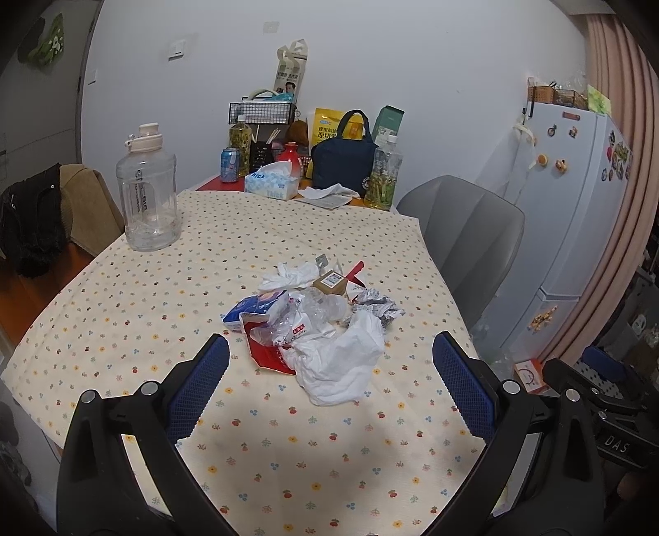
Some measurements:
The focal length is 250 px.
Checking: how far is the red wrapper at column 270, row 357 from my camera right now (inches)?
That's 9.7 in.
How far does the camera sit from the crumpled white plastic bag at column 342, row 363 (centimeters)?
Its depth is about 22.5 cm.
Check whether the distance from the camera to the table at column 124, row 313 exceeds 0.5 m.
No.
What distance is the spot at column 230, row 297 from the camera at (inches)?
The camera is 13.0 in from the spot at column 230, row 297.
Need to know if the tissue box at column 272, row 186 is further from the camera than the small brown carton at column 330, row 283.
Yes.
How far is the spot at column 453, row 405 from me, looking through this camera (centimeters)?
Estimated at 23.2 cm.
